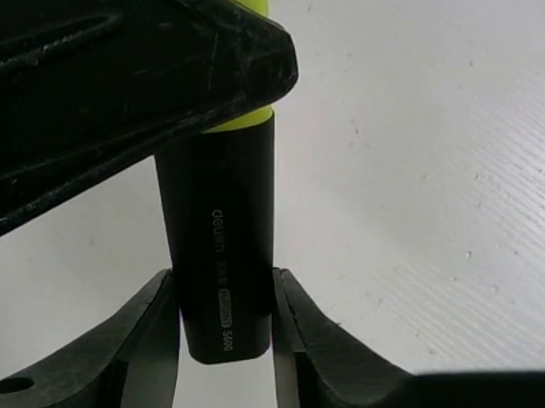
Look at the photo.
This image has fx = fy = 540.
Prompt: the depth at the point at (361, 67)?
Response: roughly 30.1 centimeters

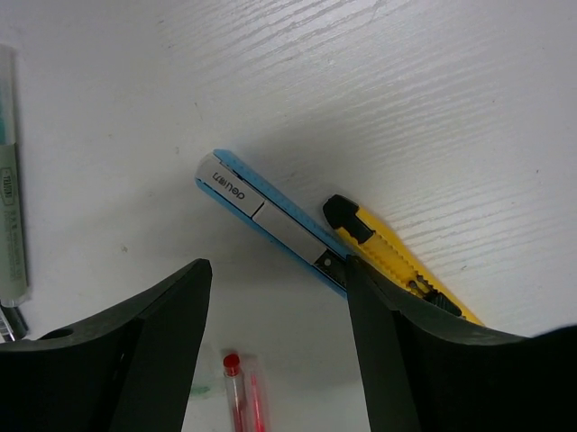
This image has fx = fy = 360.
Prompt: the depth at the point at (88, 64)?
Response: roughly 13.8 centimeters

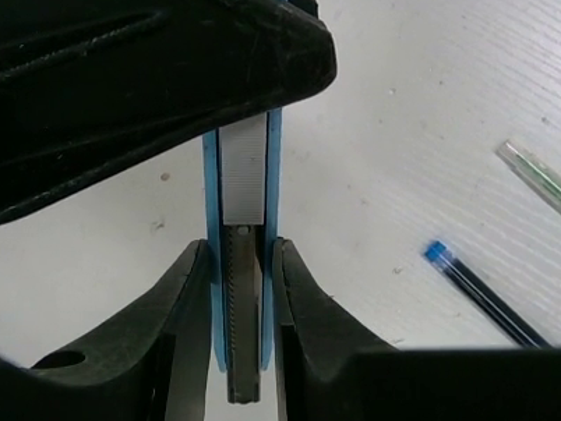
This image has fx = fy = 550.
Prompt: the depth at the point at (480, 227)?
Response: roughly 24.3 centimeters

